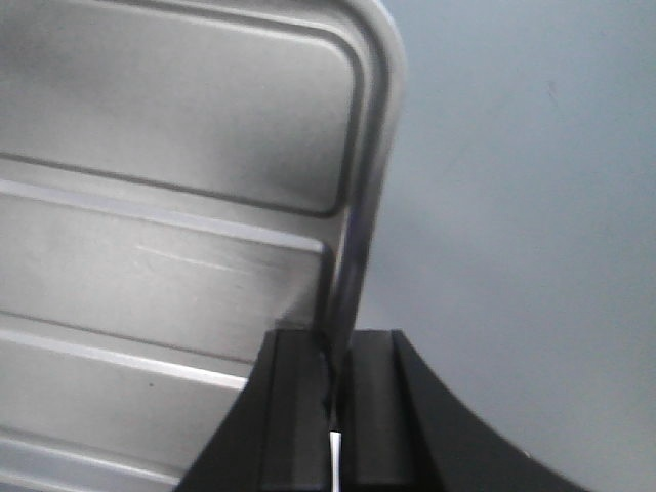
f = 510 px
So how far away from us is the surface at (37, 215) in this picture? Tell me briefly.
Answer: 12.3cm, roughly.
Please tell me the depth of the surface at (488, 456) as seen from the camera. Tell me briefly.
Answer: I'd say 6.6cm.
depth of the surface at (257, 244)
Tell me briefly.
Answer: Close to 11.6cm.
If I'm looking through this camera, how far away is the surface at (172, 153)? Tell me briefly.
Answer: 11.3cm from the camera.
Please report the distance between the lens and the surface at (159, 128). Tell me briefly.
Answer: It's roughly 11.1cm from the lens.
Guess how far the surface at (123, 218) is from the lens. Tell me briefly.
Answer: Roughly 12.1cm from the viewpoint.
